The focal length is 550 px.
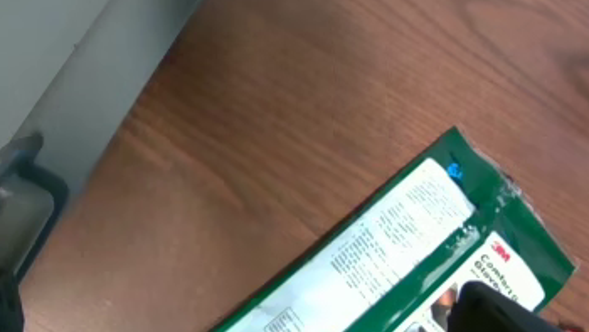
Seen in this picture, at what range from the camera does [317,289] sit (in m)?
0.39

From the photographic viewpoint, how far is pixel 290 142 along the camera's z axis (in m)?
0.41

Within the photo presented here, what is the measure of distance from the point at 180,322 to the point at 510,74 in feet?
1.11

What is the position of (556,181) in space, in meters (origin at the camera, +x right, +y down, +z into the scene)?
(0.211, 0.011, 0.475)

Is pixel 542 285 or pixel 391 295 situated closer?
pixel 391 295

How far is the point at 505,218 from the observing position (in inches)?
17.25

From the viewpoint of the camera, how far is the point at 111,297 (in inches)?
13.91

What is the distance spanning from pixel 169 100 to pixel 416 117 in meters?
0.20

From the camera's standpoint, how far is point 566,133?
488 mm

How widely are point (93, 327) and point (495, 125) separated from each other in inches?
13.60

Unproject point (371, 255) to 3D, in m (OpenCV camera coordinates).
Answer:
(0.052, 0.062, 0.401)

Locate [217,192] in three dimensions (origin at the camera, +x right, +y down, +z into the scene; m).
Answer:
(-0.055, 0.019, 0.388)

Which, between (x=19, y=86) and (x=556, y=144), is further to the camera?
(x=556, y=144)

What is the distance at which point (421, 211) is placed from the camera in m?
0.42

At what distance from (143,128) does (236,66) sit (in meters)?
0.09

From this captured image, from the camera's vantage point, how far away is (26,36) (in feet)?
1.16

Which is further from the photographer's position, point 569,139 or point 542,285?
point 569,139

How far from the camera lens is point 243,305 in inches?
14.80

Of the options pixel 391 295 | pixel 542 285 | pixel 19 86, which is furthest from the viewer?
pixel 542 285

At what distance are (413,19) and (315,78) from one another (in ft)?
0.35

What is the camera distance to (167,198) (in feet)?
1.24

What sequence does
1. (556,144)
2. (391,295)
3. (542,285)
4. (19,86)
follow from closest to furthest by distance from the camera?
(19,86), (391,295), (542,285), (556,144)

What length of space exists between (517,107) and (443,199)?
0.12 m
